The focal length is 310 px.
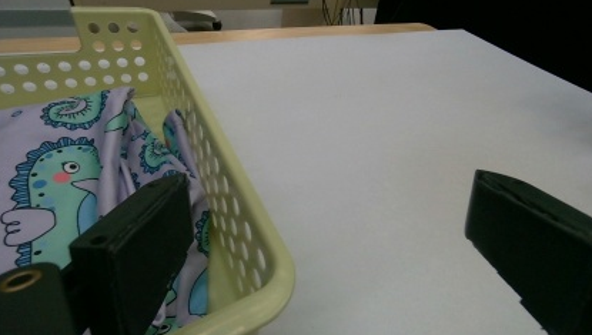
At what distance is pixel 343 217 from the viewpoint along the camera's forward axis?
0.777 ft

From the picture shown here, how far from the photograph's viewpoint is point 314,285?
0.194 metres

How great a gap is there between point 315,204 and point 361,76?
24.4 cm

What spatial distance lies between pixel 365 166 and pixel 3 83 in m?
0.316

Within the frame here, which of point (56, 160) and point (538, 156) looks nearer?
point (56, 160)

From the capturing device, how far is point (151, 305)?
7.2 cm

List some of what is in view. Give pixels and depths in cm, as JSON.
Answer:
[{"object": "patterned cloth", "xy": [62, 181], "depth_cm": 18.8}]

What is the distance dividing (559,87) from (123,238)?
2.063 feet

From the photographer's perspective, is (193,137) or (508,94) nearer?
(193,137)

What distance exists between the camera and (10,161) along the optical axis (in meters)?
0.186

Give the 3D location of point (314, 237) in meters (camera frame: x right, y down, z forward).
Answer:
(0.013, 0.050, 0.221)

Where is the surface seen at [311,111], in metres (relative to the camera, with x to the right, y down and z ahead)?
(0.017, -0.061, 0.338)

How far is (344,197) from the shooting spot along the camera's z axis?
252mm

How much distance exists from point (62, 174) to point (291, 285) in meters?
0.170

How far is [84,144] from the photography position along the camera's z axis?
207 mm

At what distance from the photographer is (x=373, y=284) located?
7.86 inches

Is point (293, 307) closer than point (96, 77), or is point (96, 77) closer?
point (293, 307)

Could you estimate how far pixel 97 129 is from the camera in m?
0.212
